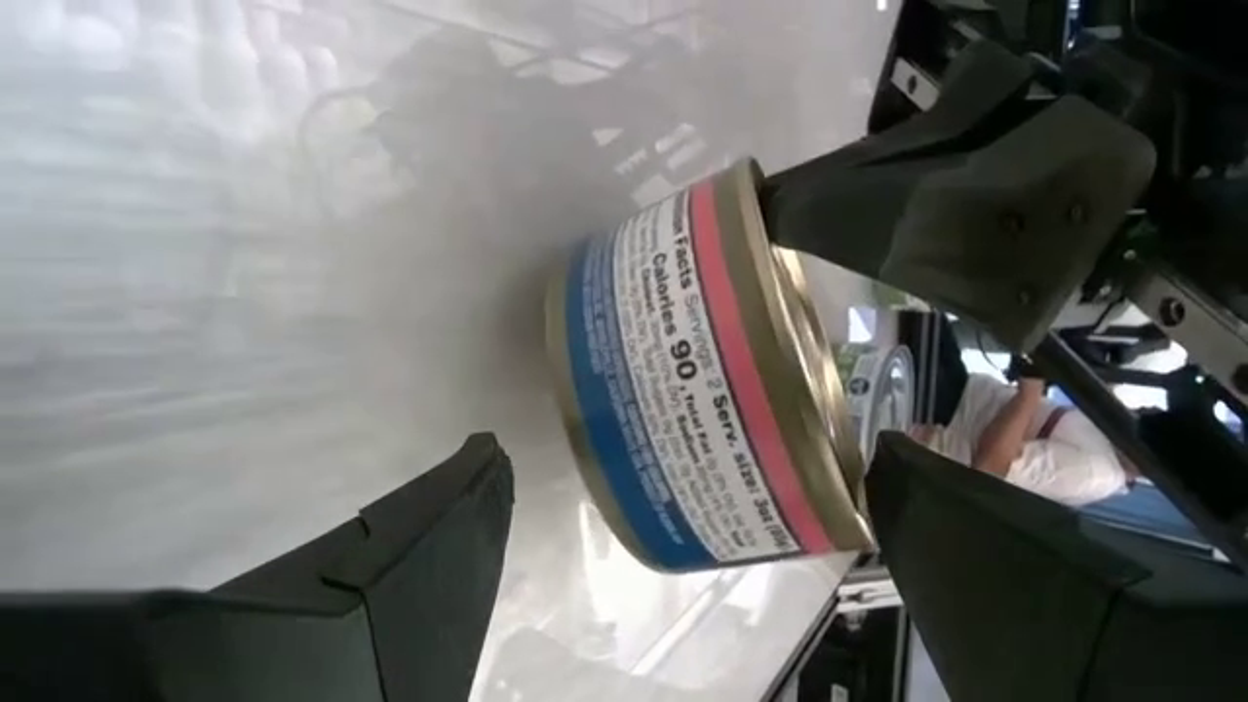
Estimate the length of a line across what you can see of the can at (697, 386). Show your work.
Physical size ≈ 7.3 cm
Edges: (644, 210), (750, 562)
Apparent size = sqrt((750 - 644)^2 + (562 - 210)^2) = 368 px
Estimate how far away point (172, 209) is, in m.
0.085
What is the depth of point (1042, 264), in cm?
14.3
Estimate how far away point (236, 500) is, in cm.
9.6
